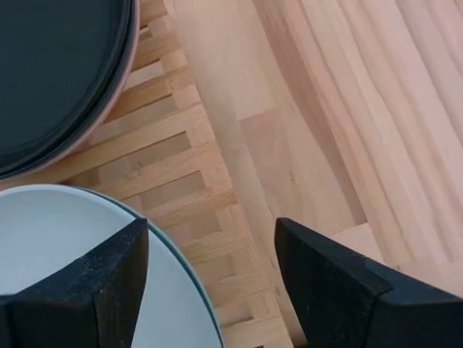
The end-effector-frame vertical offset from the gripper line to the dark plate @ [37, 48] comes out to 6.2 centimetres up.
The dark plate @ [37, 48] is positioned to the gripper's left.
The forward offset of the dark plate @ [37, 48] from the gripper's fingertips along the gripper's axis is 11.8 centimetres.
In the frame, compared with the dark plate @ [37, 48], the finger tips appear lower.
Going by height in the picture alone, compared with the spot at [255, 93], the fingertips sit lower.
